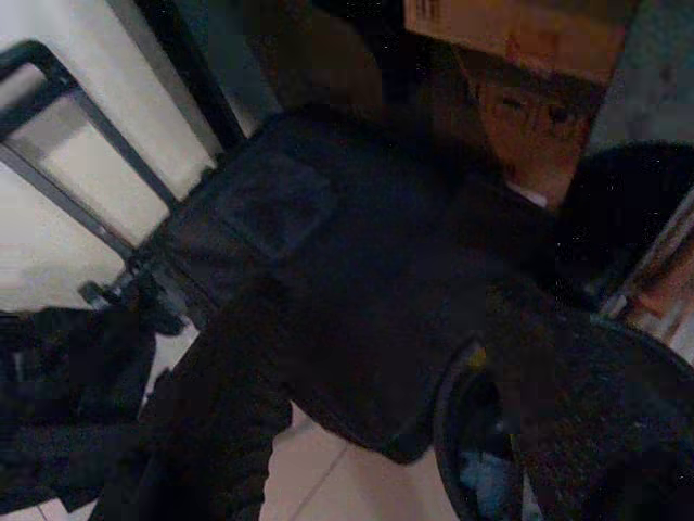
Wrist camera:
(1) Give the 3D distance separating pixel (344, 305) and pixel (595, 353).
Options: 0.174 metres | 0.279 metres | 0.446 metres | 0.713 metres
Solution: 0.446 metres
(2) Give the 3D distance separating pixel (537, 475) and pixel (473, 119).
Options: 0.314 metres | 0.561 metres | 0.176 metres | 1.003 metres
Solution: 0.561 metres
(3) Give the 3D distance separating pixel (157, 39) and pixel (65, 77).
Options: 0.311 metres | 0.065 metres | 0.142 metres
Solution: 0.142 metres
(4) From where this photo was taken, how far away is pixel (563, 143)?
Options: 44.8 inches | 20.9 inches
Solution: 20.9 inches
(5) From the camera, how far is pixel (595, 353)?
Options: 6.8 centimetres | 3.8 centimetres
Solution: 6.8 centimetres
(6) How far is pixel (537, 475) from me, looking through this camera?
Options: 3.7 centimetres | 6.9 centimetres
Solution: 6.9 centimetres
